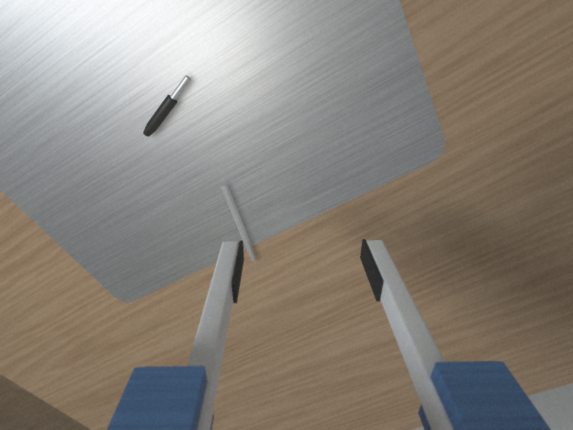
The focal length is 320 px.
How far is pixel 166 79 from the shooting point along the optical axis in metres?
0.205

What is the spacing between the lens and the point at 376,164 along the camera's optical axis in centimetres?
23.0

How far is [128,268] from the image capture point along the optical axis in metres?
0.280

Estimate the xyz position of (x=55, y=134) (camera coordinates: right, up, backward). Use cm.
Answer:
(-16.2, 5.6, -22.4)

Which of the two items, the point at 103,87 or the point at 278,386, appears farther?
the point at 278,386

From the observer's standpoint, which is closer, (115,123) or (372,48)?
(372,48)

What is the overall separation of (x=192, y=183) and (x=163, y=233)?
54mm

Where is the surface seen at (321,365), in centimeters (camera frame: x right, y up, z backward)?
(3.8, -16.0, -33.9)

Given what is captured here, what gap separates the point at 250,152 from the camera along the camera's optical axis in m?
0.228

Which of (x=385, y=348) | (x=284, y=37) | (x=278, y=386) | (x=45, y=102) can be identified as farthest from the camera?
(x=278, y=386)

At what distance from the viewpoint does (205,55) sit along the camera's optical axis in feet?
0.650

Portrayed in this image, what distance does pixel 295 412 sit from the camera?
38.2 centimetres

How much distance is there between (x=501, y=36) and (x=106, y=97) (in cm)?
25.1

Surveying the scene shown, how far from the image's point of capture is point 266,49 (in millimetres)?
196

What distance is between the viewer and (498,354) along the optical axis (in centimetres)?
32.6

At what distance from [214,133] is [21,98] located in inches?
5.05

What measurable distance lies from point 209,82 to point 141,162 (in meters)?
0.078
